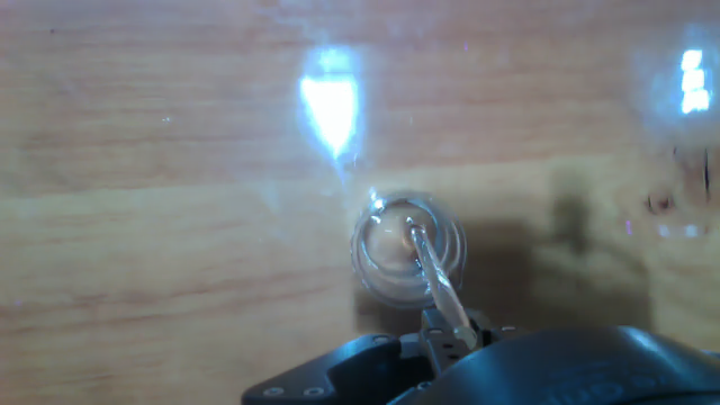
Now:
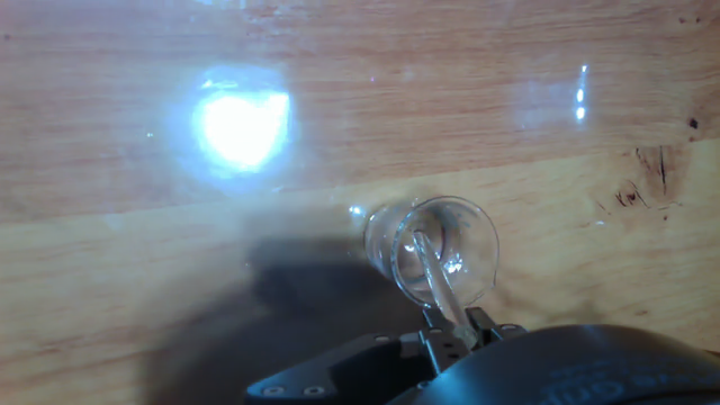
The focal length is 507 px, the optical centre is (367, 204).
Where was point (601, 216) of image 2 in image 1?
[624, 221]
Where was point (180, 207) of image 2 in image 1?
[190, 187]
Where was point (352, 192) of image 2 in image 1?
[349, 182]
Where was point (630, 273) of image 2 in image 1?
[656, 286]
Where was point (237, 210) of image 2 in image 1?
[241, 193]
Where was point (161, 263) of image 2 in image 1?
[173, 236]
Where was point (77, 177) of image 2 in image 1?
[105, 155]
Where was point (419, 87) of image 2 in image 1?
[423, 78]
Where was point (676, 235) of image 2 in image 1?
[719, 248]
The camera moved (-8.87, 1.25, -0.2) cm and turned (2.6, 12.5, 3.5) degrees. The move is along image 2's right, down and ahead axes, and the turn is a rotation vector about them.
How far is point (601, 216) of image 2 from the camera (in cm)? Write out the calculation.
In image 1: (624, 221)
Lens distortion: small
With the camera's turn undone = (624, 221) rotated by (-2.6, -12.5, -3.5) degrees = (499, 231)
Disparity in x = 499 - 601 = -102 px
Pixels from centre = 499 - 367 = 132 px
Depth = (focal length · move right - pixels from centre · move ahead) / disparity = (507 · (-8.87) - 132 · (-0.2)) / (-102) = (-4497.09 - (-26.4)) / (-102) = -4470.69 / (-102) = 43.8 cm
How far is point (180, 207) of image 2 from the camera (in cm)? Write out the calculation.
In image 1: (190, 187)
Lens distortion: small
With the camera's turn undone = (190, 187) rotated by (-2.6, -12.5, -3.5) degrees = (53, 225)
Disparity in x = 53 - 180 = -127 px
Pixels from centre = 53 - 367 = -314 px
Depth = (focal length · move right - pixels from centre · move ahead) / disparity = (507 · (-8.87) - (-314) · (-0.2)) / (-127) = (-4497.09 - 62.8) / (-127) = -4559.89 / (-127) = 35.9 cm
